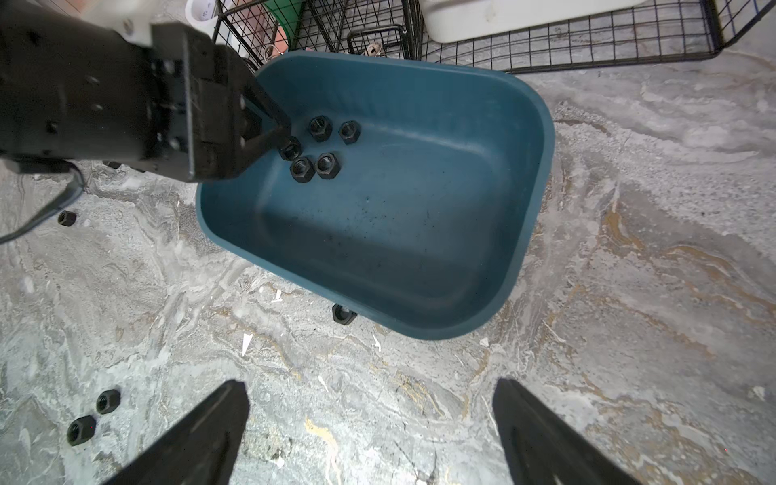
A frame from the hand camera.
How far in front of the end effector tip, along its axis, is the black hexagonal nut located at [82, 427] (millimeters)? 99
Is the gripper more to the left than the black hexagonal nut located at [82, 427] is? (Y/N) N
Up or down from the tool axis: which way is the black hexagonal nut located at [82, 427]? down
